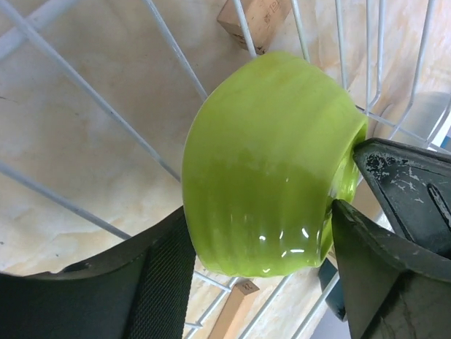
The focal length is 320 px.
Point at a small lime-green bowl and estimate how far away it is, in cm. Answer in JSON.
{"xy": [268, 167], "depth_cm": 10.8}
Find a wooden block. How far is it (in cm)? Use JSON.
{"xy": [228, 326], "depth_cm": 28.4}
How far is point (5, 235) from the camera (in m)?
0.116
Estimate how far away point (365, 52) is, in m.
0.274
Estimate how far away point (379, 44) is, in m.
0.261
